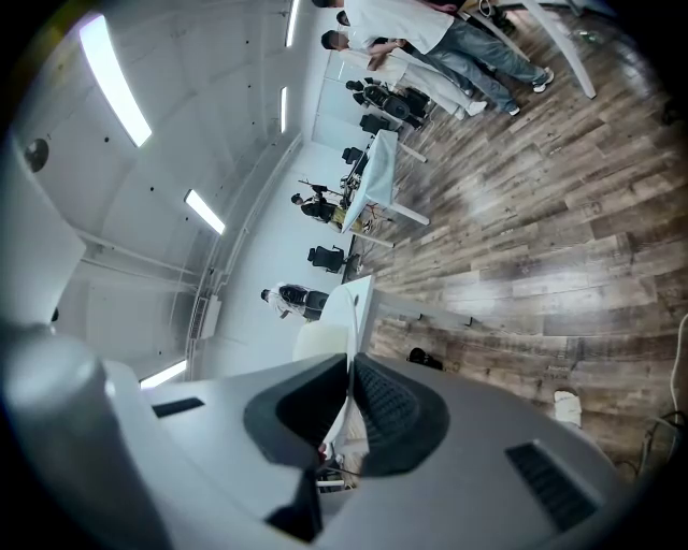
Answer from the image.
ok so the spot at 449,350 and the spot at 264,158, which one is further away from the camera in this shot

the spot at 264,158

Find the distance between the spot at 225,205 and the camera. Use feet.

10.9 ft

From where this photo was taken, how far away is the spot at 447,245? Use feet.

4.0 ft

